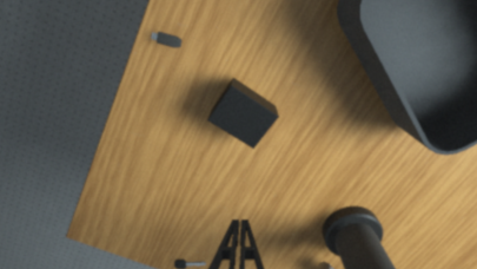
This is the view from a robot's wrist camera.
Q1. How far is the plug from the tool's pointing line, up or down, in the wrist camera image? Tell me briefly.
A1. 7.8 centimeters up in the tool frame.

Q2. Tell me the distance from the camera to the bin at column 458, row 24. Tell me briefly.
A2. Approximately 30.4 centimeters.

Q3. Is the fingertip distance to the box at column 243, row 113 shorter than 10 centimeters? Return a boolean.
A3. False

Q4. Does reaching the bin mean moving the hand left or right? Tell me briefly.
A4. That's right.

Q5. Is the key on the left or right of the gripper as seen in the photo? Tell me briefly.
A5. Left!

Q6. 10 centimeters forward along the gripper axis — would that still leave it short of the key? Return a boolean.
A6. True

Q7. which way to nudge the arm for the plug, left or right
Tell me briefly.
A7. For the plug, it's left.

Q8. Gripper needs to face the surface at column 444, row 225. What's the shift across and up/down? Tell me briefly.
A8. 31.3 centimeters to the right and 21.2 centimeters down.

